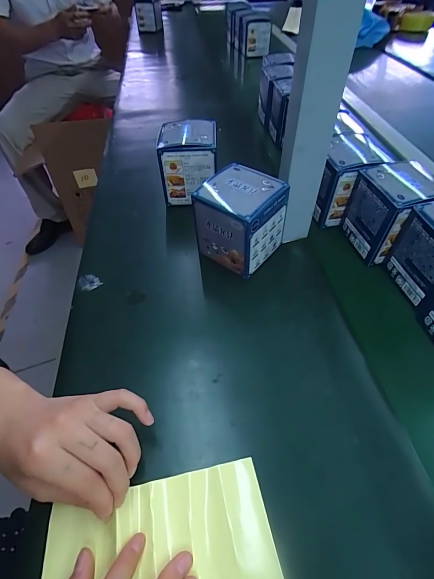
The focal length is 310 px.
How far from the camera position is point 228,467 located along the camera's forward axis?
25.6 cm

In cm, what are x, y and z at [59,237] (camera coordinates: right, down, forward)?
(-76.7, -25.4, 153.6)

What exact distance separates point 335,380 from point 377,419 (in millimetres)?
47

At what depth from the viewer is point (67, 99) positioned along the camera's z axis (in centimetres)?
151.2

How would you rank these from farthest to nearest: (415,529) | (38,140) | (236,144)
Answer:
1. (38,140)
2. (236,144)
3. (415,529)

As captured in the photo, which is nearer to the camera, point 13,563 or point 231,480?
point 231,480

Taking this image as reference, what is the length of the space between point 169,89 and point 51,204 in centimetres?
90.3

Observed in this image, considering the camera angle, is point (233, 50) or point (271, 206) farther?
point (233, 50)

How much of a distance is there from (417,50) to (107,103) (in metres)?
1.346

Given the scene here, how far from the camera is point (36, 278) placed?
151.2 centimetres

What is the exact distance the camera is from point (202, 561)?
0.219 meters

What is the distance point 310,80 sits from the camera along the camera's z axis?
28.8 cm

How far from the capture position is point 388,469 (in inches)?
10.30

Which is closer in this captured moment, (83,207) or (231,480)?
(231,480)

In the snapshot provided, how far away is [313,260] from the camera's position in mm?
420

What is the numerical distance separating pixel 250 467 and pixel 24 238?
1.699m

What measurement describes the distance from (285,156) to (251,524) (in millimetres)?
348

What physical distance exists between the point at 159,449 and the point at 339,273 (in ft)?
0.967

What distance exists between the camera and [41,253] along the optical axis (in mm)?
1521

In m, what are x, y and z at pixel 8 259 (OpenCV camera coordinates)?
(-1.000, -0.143, 1.510)

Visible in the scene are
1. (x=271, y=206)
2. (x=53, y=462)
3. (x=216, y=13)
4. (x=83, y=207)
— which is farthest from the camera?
(x=216, y=13)

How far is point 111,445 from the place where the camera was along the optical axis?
22.5 centimetres

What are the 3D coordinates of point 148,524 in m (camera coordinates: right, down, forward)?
(-0.051, 0.174, 0.233)
